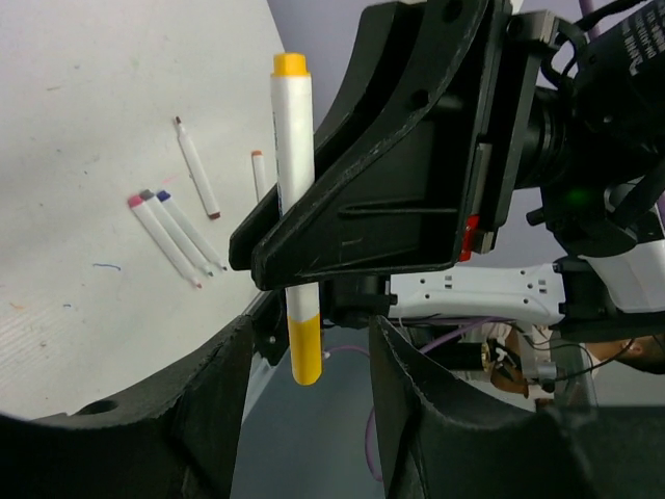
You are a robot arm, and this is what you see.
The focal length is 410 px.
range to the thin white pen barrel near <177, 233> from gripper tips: 11.6 in
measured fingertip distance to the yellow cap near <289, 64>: 3.4 in
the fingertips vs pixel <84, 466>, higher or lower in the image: higher
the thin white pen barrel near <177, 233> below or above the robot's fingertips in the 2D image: above
